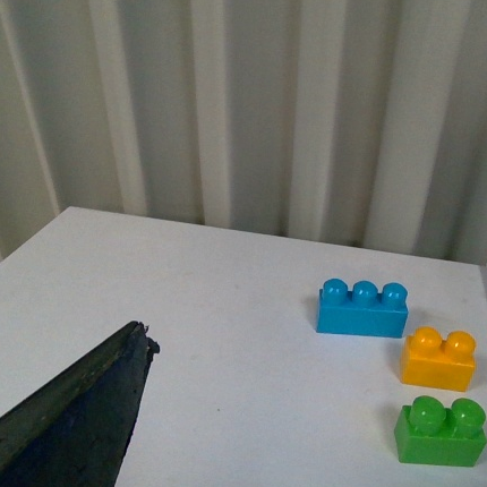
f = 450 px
- Along its longest axis, how long is the block seen at 360,310? Give it in inches. Tell me briefly.
- I'd say 3.8in.
- Along the viewing direction, how far away is the block seen at 360,310? Give it in inches. Tell me briefly.
- About 19.2in from the camera.
